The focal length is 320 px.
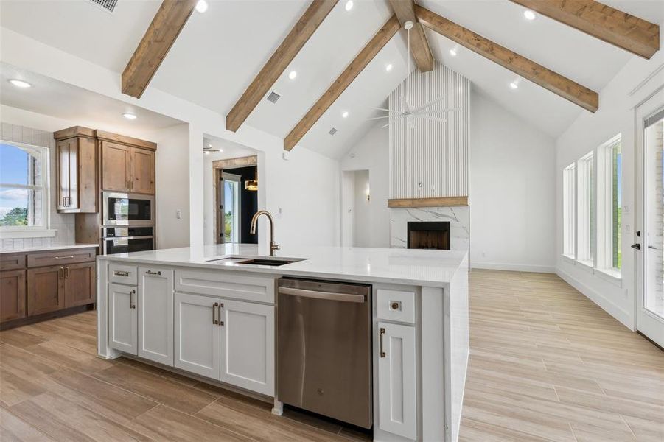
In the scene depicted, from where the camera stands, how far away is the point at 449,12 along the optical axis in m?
4.59

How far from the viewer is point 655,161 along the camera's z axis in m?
2.99

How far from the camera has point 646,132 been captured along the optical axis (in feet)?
9.95

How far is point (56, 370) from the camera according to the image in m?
2.51

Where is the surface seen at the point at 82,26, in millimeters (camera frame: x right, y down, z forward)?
(-2343, -1828, 2986)

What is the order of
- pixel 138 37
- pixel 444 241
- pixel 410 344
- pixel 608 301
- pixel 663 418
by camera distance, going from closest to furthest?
pixel 410 344
pixel 663 418
pixel 138 37
pixel 608 301
pixel 444 241

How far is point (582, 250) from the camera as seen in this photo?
528cm

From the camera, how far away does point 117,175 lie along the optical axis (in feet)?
14.6

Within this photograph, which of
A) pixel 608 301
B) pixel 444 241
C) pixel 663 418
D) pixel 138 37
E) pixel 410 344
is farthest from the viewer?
pixel 444 241

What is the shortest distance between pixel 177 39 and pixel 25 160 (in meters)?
2.69

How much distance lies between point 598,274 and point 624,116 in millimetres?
2061

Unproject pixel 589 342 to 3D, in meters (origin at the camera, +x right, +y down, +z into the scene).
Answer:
(2.44, 1.15, 3.03)

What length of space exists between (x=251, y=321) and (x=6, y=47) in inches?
129

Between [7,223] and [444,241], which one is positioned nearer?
[7,223]

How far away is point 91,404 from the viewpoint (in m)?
2.04

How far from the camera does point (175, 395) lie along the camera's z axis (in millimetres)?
2133

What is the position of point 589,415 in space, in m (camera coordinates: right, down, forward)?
(1.52, 1.16, 1.89)

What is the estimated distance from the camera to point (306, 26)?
13.5 ft

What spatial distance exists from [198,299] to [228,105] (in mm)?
3562

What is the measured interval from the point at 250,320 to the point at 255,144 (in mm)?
4219

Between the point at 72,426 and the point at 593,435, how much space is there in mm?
2903

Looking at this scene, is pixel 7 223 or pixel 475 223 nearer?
pixel 7 223

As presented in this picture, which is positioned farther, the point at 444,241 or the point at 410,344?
the point at 444,241
